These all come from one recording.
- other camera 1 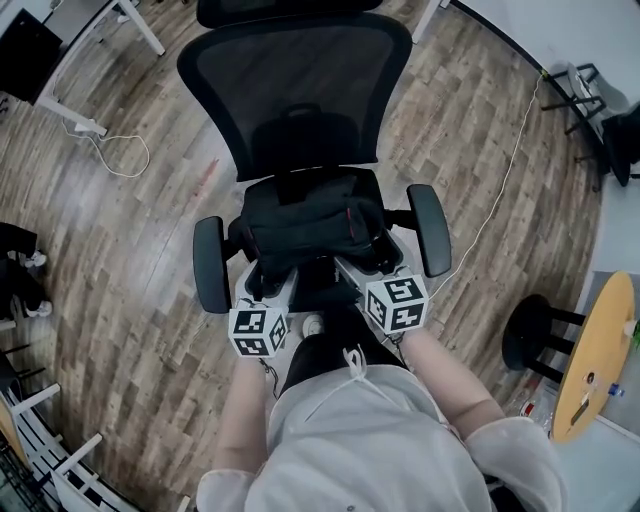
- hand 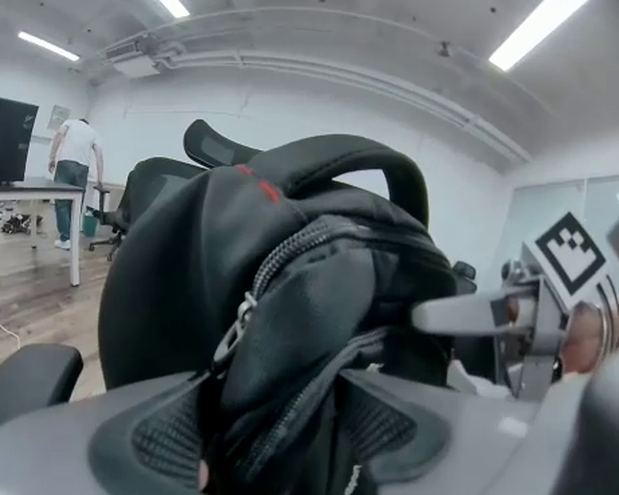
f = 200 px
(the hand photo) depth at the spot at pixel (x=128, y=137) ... 277 cm
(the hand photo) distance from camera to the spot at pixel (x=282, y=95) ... 272 cm
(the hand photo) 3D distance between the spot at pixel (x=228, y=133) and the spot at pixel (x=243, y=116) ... 35 cm
